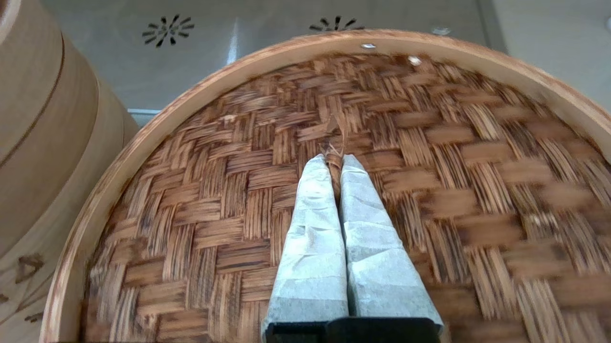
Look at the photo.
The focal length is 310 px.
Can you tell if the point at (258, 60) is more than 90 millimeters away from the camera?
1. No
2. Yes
2
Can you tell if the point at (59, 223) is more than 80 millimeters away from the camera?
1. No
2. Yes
2
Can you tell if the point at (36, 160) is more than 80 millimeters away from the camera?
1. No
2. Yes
2
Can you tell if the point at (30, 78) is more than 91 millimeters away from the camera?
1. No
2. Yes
2
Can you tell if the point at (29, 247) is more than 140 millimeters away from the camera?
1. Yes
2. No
1
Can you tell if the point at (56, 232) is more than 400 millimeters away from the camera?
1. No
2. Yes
1
